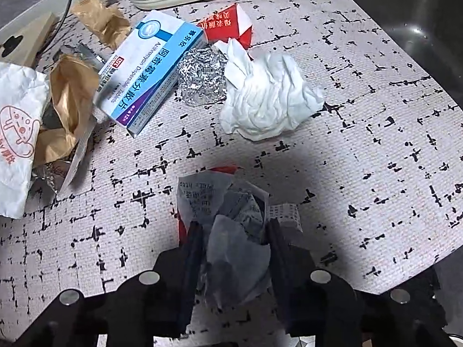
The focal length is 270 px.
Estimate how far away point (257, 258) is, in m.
0.103
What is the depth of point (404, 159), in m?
0.166
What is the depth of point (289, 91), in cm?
16.2
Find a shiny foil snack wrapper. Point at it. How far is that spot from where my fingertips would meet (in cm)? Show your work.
Where the fingertips would meet: at (234, 232), depth ~ 12.9 cm
Shiny foil snack wrapper: at (201, 67), depth ~ 20.1 cm
Ahead = object depth - fingertip depth = 20.1 - 12.9 = 7.2 cm
Right of the fingertips ~ -2.5 cm
Down from the fingertips ~ -10.6 cm
Straight-line distance = sqrt(ahead**2 + right**2 + down**2) = sqrt(7.2**2 + (-2.5)**2 + (-10.6)**2) = 13.1 cm
